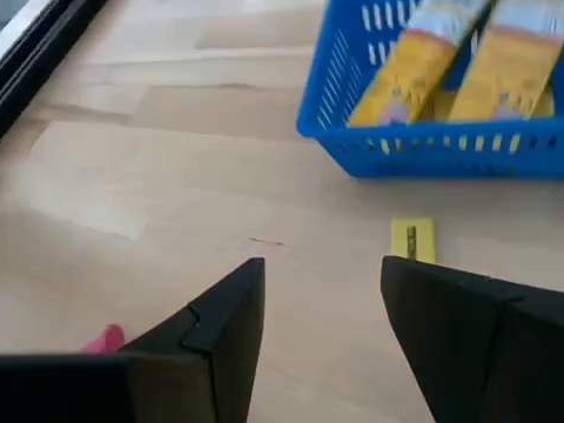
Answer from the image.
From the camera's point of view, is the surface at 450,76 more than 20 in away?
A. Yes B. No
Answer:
B
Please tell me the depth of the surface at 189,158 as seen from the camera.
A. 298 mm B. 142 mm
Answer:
A
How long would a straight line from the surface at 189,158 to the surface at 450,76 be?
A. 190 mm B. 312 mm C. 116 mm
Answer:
A
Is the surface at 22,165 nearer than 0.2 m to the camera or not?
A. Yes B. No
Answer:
B
